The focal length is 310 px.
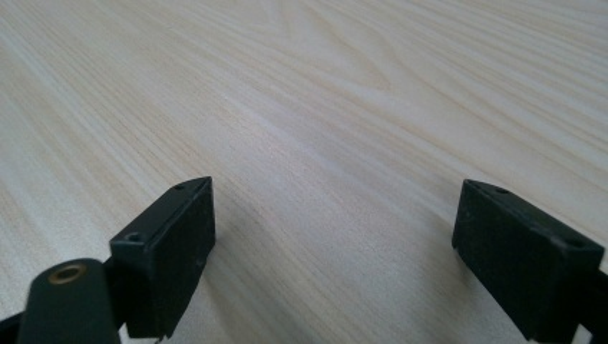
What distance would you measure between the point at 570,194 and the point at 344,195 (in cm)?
8.3

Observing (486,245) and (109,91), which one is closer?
(486,245)

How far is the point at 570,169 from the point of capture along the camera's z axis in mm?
118

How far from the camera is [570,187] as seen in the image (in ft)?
0.375

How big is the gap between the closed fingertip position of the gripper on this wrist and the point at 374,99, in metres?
0.048

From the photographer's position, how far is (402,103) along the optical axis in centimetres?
13.3

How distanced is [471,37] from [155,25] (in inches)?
6.21

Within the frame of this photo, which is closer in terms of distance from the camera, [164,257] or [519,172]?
[164,257]

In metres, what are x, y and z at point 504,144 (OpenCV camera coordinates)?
(0.080, -0.011, 0.123)

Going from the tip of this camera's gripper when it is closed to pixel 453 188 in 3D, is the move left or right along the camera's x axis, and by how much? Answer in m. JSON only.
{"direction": "right", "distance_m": 0.046}

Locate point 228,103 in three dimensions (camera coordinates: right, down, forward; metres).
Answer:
(-0.032, -0.029, 0.132)

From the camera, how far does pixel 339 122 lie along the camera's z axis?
5.02 inches

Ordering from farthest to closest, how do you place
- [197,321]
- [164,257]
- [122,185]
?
1. [122,185]
2. [197,321]
3. [164,257]

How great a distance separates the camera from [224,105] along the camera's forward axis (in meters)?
0.131

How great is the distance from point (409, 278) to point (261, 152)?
0.068 meters

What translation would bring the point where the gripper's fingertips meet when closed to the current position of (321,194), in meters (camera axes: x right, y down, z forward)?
(-0.002, 0.002, 0.000)

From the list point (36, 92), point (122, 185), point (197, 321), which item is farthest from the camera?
point (36, 92)

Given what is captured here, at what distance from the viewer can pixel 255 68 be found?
0.142 meters

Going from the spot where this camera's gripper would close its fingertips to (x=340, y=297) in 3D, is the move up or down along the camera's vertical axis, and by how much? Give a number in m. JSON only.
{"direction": "down", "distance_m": 0.032}

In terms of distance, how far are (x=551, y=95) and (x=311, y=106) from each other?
0.105 m

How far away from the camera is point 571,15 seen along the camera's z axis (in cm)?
16.0

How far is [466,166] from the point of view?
11.8 centimetres

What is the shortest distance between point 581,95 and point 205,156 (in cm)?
16.2

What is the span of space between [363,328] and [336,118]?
7.8cm

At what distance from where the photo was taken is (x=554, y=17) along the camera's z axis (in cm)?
16.0

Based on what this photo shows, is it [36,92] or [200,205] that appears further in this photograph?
[36,92]

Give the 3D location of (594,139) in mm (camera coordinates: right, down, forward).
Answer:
(117, -13, 124)
